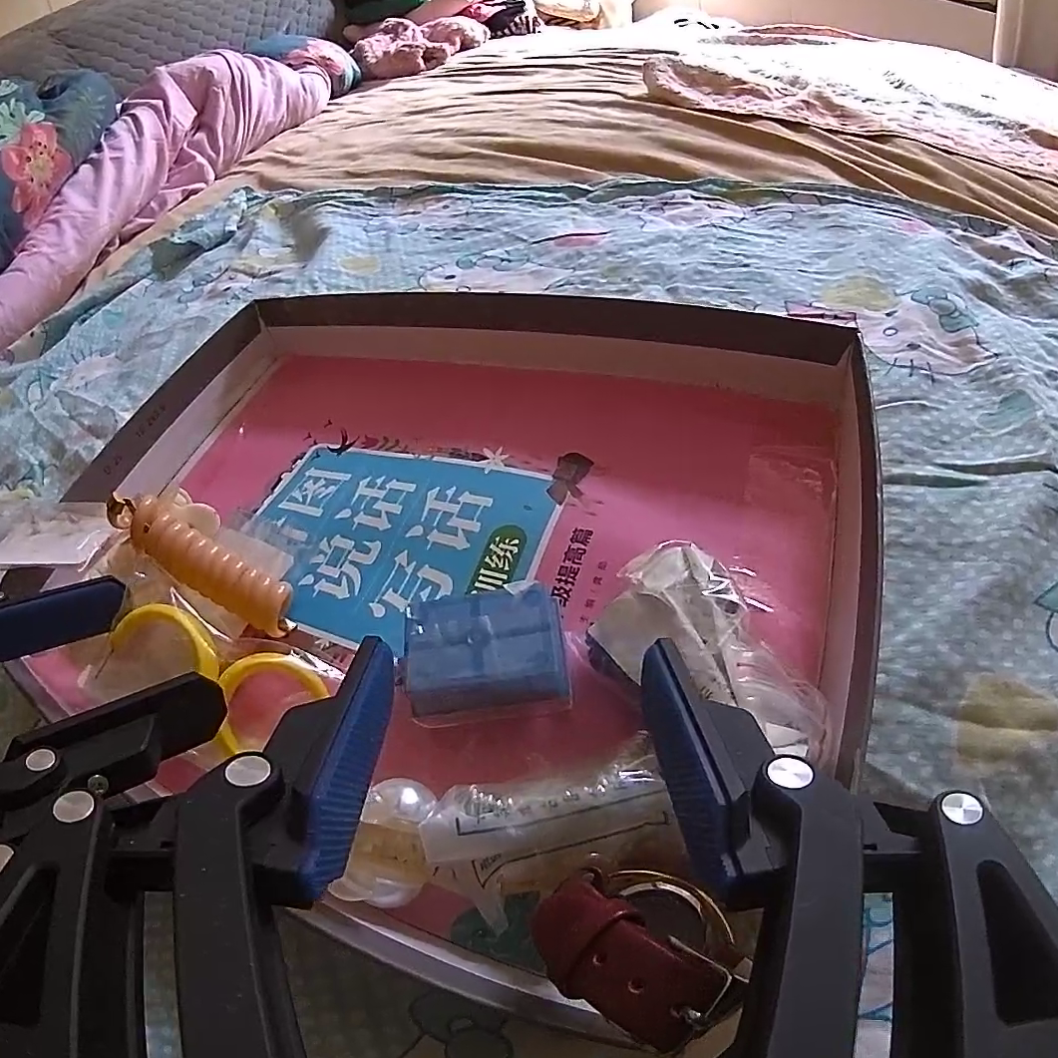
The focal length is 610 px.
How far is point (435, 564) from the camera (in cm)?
20.7
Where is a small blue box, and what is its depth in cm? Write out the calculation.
Position in the image: (489, 655)
Edges: (477, 592), (490, 708)
Span in pixels = sqrt((490 - 477)**2 + (708 - 592)**2) = 117 px
Physical span ~ 3.2 cm
Distance = focal length * physical span / span in pixels = 610 * 3.2 / 117 = 16.7 cm
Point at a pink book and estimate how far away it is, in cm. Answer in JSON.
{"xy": [424, 466], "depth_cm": 24.0}
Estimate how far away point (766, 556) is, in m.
0.184
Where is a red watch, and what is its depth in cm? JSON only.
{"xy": [633, 944], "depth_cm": 6.9}
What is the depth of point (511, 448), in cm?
23.7
